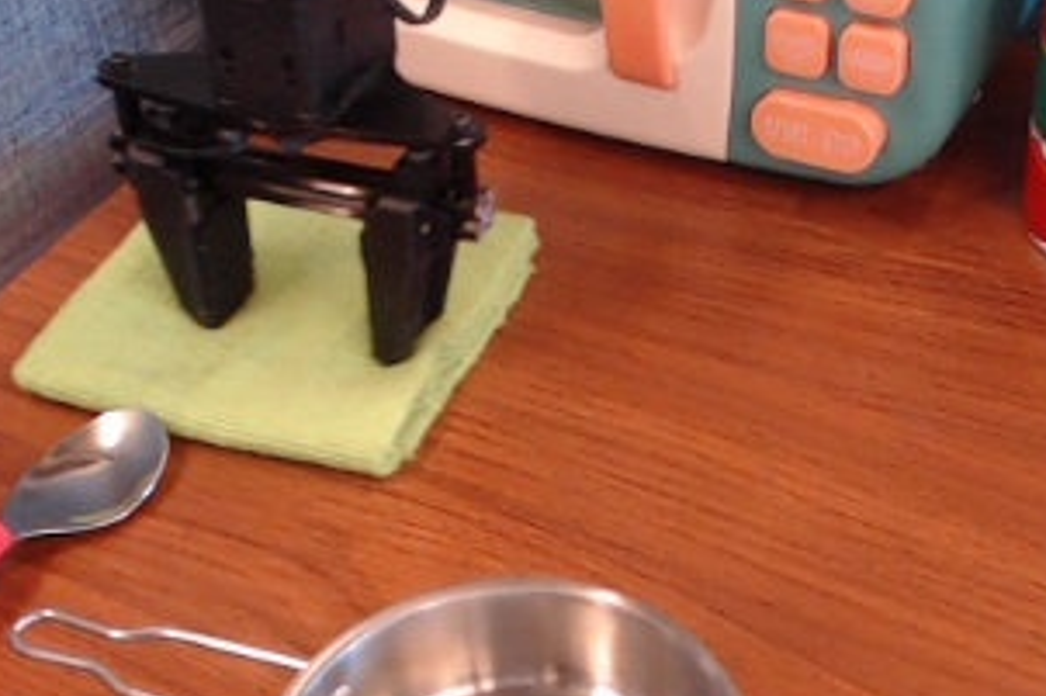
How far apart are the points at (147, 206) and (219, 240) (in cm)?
2.3
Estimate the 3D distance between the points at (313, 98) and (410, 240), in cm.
4.0
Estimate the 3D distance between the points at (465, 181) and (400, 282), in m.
0.03
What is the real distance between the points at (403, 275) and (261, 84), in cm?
5.6
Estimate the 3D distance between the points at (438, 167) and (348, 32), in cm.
3.8
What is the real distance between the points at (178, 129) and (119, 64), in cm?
2.2
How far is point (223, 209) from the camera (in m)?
0.55
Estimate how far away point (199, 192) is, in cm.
53.3
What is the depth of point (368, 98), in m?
0.51
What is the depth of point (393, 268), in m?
0.52
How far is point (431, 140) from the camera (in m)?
0.50
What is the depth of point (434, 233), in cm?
51.9
